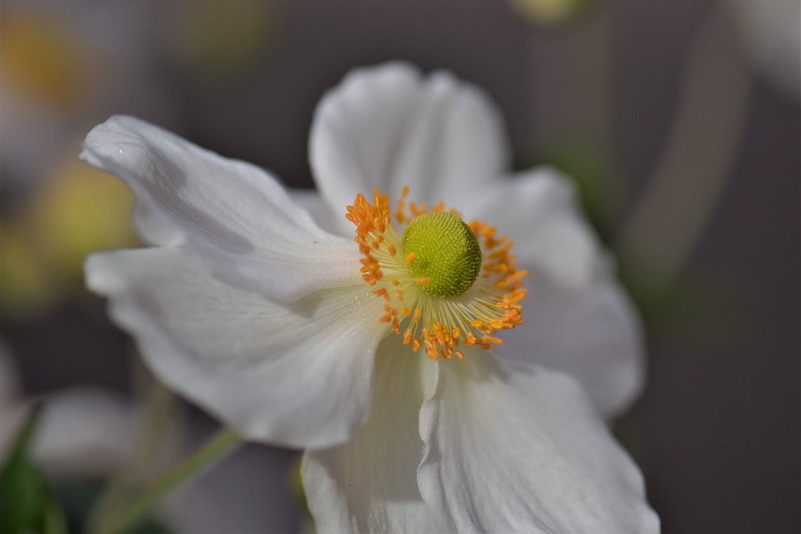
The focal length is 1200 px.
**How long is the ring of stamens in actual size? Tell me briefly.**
close to 2.1 centimetres

